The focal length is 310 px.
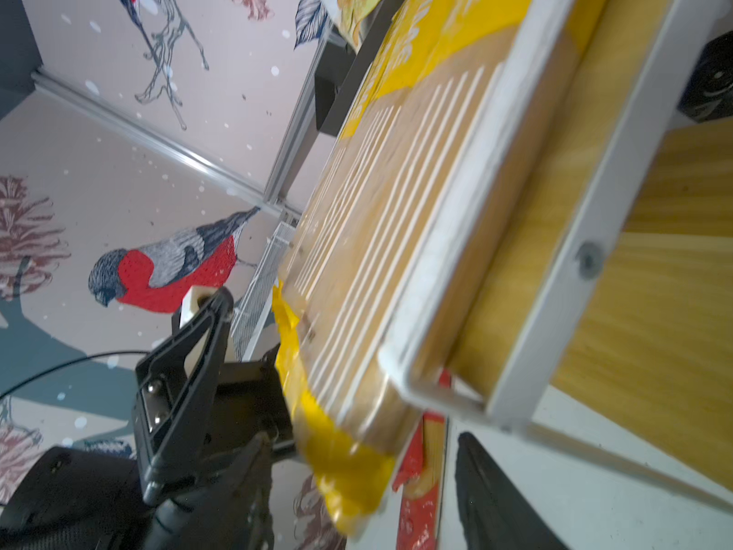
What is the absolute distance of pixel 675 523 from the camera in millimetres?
263

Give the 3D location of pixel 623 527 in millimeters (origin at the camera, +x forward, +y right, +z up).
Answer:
(290, 237, -219)

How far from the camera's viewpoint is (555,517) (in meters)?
0.339

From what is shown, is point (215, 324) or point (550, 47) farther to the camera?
point (215, 324)

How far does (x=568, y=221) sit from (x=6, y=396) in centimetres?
82.0

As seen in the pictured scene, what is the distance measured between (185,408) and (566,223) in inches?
6.73

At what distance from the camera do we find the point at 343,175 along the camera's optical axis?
0.663 ft

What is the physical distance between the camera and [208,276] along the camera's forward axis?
730mm

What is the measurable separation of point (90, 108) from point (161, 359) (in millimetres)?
828

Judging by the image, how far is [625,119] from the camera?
62 millimetres

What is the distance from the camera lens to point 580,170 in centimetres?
6.7

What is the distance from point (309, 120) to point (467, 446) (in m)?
0.609

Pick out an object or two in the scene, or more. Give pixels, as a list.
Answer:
- outermost bag (344, 475)

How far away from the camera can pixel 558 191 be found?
70mm

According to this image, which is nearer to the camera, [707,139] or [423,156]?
[423,156]

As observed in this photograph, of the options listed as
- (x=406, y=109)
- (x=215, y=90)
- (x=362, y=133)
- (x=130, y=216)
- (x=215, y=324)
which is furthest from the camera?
(x=130, y=216)

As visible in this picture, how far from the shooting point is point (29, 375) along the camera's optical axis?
54.0 centimetres

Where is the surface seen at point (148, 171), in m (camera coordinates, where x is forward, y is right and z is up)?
(0.732, -0.523, 0.232)
